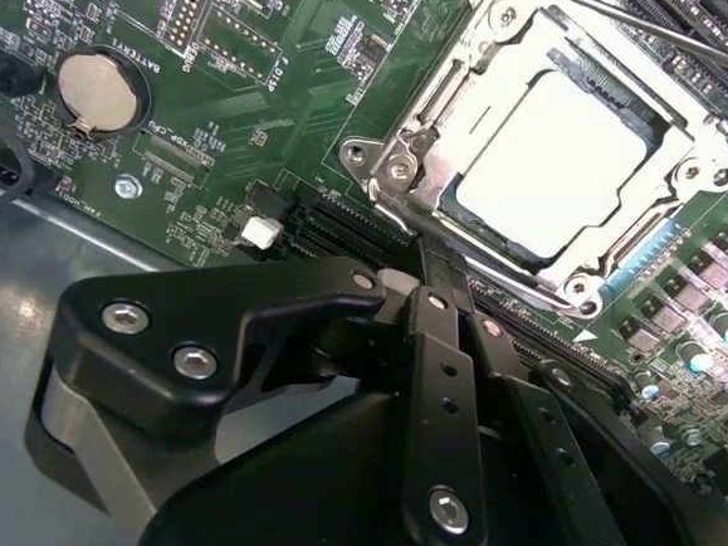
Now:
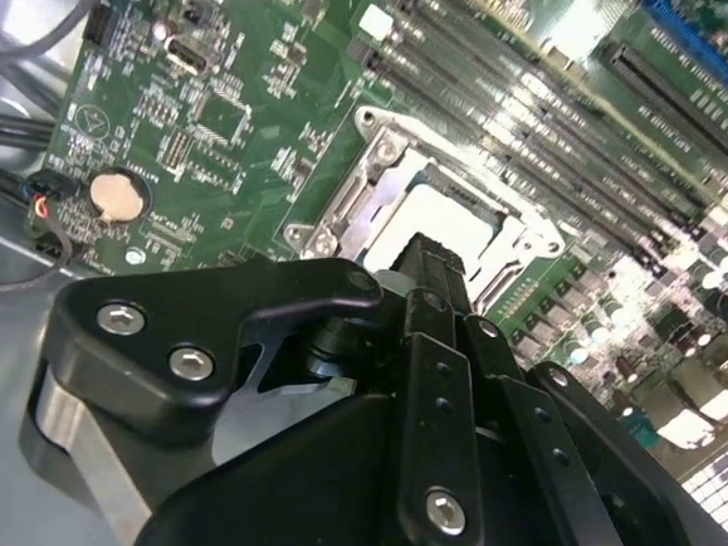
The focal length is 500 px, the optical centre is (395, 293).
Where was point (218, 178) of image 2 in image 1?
[247, 65]
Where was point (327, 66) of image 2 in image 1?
out of view
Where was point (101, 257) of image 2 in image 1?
[80, 189]
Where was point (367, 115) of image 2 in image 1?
out of view
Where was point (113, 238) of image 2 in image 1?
[97, 160]
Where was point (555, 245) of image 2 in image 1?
[725, 174]
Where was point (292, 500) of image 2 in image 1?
on the gripper
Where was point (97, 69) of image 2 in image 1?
out of view
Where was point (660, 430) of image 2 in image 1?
out of view
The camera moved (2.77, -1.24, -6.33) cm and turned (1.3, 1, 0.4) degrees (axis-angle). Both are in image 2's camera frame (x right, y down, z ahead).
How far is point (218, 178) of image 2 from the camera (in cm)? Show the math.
In image 1: (247, 65)
Lens distortion: small
Corrected for the turn = (247, 65) rotated by (-1.3, -1, -0.4) degrees = (237, 78)
Disparity in y = 78 − 178 = -100 px
Pixels from centre = 78 − 293 = -215 px
Depth = (focal length × move down − pixels from centre × move ahead) / disparity = (500 × (-1.24) − (-215) × (-6.33)) / (-100) = (-620 − 1360.95) / (-100) = -1980.95 / (-100) = 19.8 cm
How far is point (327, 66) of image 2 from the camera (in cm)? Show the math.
In image 1: out of view, so can't triangulate
Depth by eye ≈ 17.8 cm
